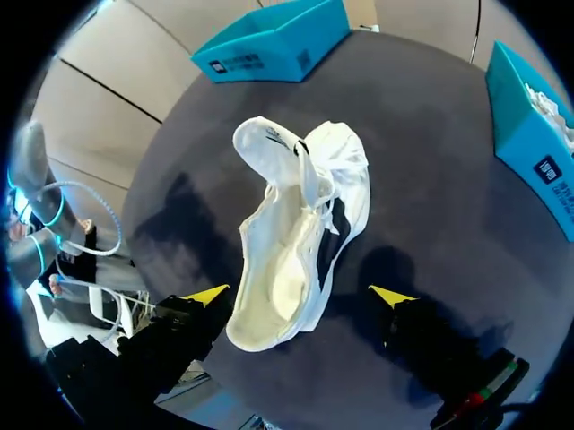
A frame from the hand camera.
The camera sees point x=322, y=382 at a depth of 20.6 cm.
The camera sees point x=372, y=85 at a depth of 27.2 cm.
The camera sees point x=229, y=141 at a depth of 35.5 cm.
The camera sees point x=203, y=279 at a depth of 30.9 cm.
The camera sees point x=230, y=121 at a depth of 37.0 cm.
The camera sees point x=352, y=274 at a depth of 23.0 cm.
